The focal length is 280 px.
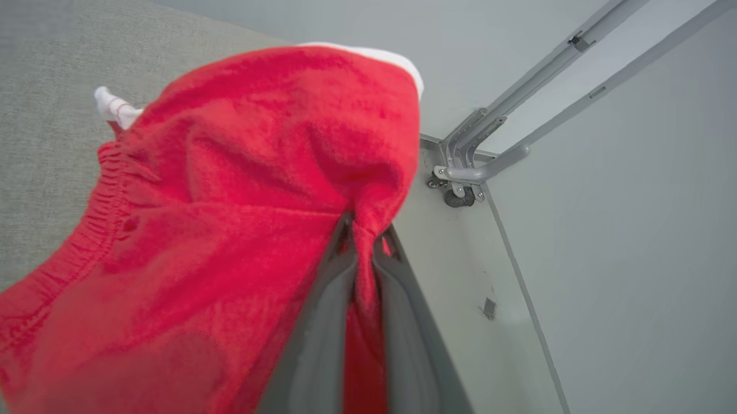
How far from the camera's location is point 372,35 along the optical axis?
59.2 centimetres

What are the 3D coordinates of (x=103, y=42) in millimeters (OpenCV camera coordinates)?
(-207, -126, 209)

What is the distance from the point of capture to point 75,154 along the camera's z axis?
0.165m

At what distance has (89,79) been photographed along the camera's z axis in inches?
7.46

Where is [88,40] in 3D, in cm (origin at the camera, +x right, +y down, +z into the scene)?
(-21.3, -12.5, 20.3)

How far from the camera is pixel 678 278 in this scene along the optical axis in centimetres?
42.8

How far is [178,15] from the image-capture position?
0.870 feet

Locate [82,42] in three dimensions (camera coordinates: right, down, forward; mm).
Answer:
(-216, -122, 200)

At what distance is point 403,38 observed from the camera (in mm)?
596

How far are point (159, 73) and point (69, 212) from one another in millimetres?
129

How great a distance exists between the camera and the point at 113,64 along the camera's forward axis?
204 mm

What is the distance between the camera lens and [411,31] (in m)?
0.584

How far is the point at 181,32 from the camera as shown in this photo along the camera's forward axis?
254 millimetres

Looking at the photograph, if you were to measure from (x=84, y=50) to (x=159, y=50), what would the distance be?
5.1 cm
